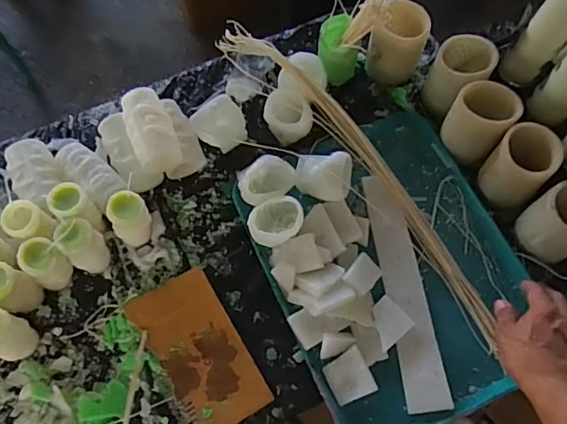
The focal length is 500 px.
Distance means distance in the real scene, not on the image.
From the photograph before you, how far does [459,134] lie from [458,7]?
1570 mm

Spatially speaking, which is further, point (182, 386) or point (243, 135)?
point (243, 135)

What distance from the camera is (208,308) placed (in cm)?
72.7

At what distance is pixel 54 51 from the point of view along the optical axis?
205.7 centimetres

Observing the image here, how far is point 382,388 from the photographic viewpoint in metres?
0.68

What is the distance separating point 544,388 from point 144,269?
54.9cm

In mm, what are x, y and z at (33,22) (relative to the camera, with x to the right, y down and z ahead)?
(-1084, -823, 2160)

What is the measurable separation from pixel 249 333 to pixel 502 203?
0.43 m

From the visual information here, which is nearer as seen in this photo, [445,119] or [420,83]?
[445,119]

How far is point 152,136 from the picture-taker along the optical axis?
0.75 metres

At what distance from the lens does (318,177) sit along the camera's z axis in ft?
2.48

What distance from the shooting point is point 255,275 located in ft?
2.51

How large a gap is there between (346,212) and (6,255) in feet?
1.60

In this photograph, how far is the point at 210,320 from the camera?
719mm

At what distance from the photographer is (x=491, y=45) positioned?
2.607ft

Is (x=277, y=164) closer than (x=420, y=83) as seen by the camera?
Yes

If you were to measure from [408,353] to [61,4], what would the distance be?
204.6 centimetres

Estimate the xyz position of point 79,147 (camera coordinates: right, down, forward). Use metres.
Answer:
(-0.327, -0.103, 0.794)

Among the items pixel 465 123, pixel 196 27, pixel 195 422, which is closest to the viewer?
pixel 195 422

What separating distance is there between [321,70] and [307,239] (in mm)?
291

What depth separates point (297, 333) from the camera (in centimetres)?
69.1

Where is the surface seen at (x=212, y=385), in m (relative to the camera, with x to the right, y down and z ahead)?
(-0.098, 0.240, 0.681)

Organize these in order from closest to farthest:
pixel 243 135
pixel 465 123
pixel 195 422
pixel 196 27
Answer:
pixel 195 422, pixel 465 123, pixel 243 135, pixel 196 27
